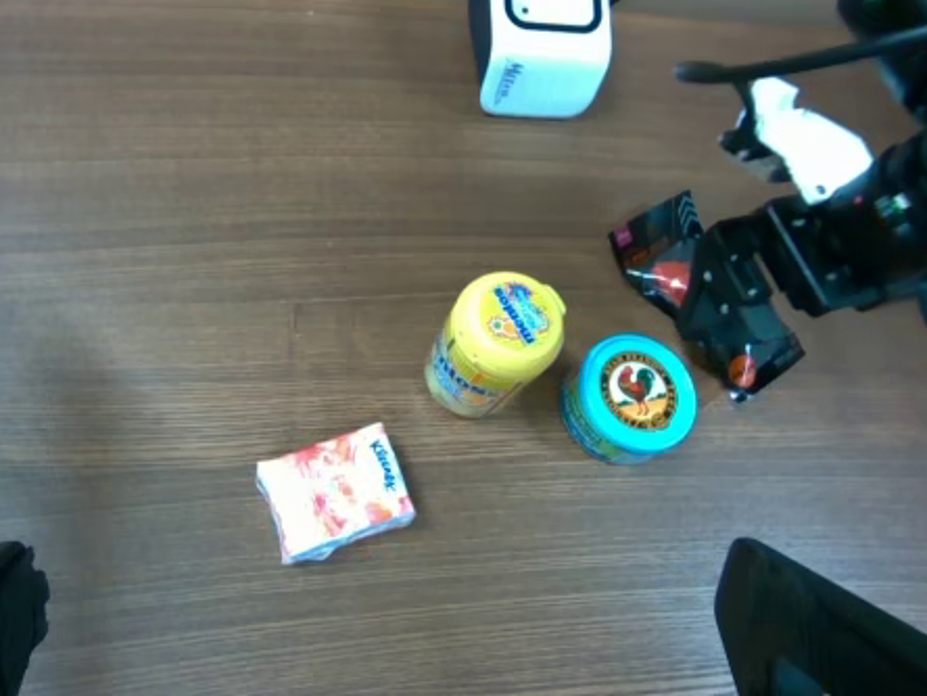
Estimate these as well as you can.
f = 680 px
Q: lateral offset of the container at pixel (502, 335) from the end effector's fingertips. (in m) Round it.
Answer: 0.06 m right
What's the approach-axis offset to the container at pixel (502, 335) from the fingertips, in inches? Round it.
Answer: 9 in
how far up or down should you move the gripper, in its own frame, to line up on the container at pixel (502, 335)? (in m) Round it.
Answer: 0.07 m down
